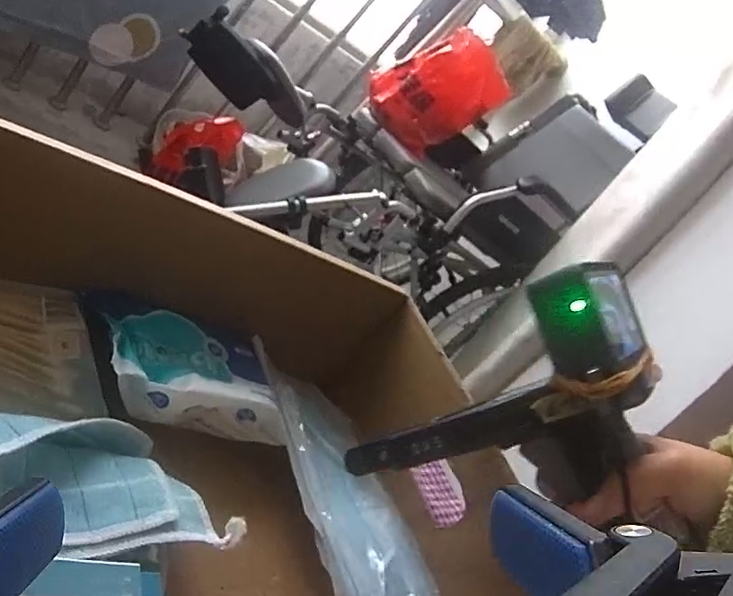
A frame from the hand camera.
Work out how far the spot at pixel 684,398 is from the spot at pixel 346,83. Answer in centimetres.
138.0 cm
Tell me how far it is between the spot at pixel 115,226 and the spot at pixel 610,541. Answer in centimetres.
33.7 cm
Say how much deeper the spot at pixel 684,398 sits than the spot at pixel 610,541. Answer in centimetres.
94.5 cm
